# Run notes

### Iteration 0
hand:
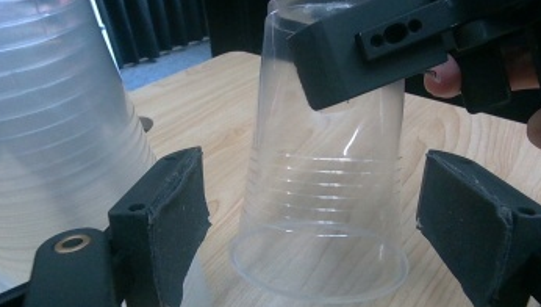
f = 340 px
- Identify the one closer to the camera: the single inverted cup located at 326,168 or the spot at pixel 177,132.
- the single inverted cup located at 326,168

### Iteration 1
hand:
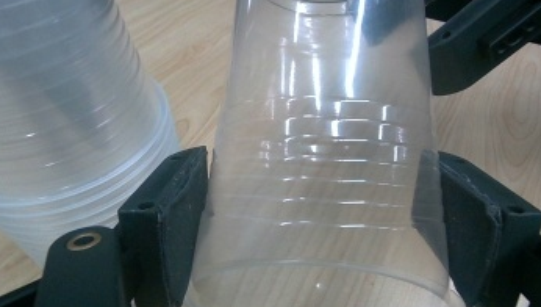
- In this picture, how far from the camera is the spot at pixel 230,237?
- 78 mm
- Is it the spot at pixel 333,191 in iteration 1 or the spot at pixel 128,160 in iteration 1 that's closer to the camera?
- the spot at pixel 333,191 in iteration 1
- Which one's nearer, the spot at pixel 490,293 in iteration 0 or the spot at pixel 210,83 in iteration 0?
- the spot at pixel 490,293 in iteration 0
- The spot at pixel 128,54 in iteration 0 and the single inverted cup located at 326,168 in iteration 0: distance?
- 2430 mm
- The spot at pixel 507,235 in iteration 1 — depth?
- 59 mm
